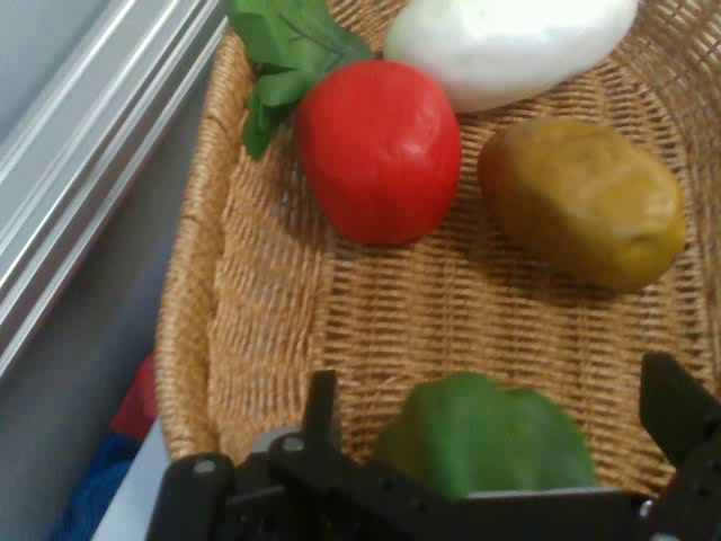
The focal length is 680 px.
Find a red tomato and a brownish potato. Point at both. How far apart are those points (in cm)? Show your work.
Red tomato: at (381, 148), depth ≈ 26.9 cm
Brownish potato: at (586, 200), depth ≈ 26.1 cm
Gap across the image ≈ 8.1 cm
Depth gap = 26.9 - 26.1 = 0.8 cm
Straight-line distance = √(gap across the image² + depth gap²) = √(8.1² + 0.8²) = 8.1 cm
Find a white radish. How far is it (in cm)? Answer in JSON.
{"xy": [507, 40], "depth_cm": 30.1}
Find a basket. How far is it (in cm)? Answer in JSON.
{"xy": [258, 338], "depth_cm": 29.0}
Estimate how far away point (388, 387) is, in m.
0.29
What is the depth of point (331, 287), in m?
0.31
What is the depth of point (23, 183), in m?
0.32
